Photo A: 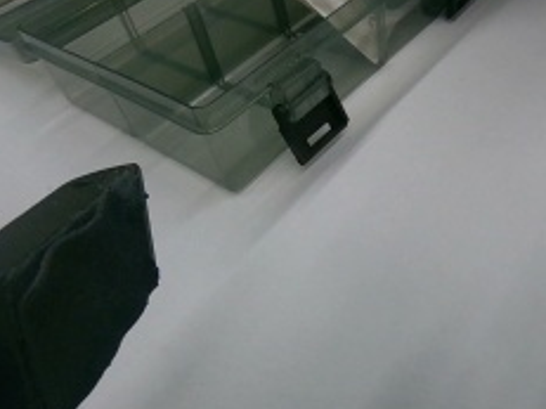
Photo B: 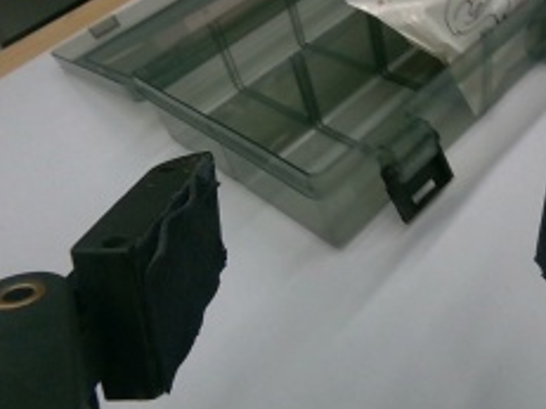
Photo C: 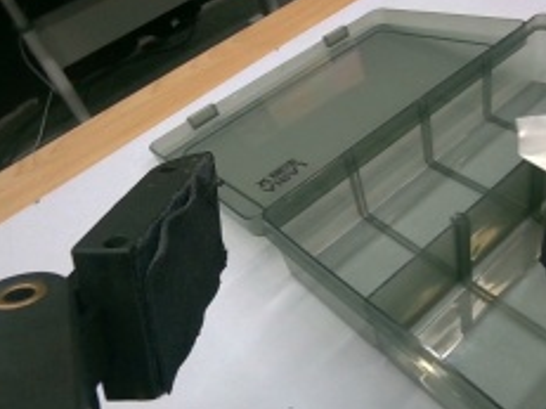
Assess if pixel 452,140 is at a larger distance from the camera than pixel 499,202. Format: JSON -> {"result": true}
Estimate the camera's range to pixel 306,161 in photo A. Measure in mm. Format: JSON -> {"result_mm": 195}
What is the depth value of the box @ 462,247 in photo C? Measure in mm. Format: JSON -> {"result_mm": 191}
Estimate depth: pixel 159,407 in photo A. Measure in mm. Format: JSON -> {"result_mm": 147}
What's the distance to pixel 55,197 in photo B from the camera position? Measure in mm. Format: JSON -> {"result_mm": 273}
